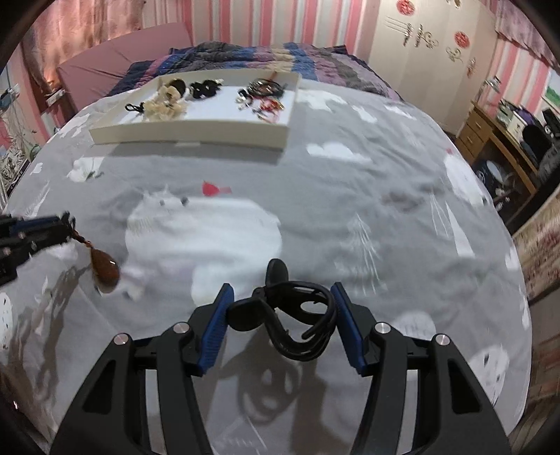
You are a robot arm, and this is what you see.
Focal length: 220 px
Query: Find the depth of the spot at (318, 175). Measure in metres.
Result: Estimated at 0.219m.
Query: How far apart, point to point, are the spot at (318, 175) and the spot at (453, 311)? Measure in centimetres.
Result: 19.6cm
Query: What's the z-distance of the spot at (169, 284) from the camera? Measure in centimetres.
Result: The depth is 14.4cm.
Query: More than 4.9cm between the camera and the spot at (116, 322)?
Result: yes
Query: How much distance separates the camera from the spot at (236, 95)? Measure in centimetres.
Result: 32.6cm.
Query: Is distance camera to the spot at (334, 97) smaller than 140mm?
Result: no
